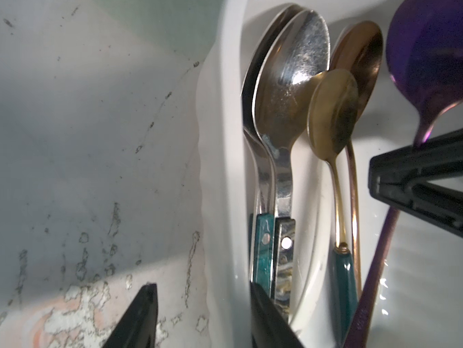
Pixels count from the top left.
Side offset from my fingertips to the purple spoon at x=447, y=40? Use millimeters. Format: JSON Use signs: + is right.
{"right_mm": 93}
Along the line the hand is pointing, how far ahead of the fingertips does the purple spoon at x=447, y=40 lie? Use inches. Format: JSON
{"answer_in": 1.3}
